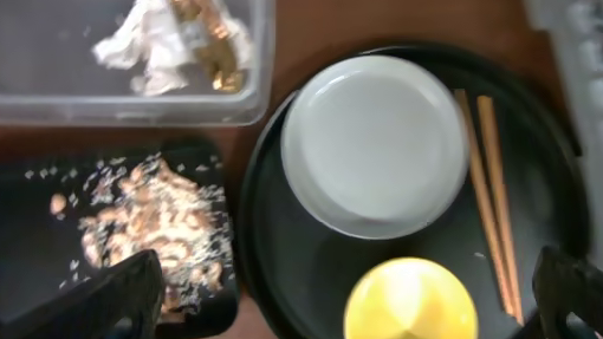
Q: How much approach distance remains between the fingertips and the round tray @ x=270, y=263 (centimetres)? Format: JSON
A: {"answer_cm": 21.8}
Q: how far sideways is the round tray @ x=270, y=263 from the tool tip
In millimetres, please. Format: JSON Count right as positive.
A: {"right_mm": -82}
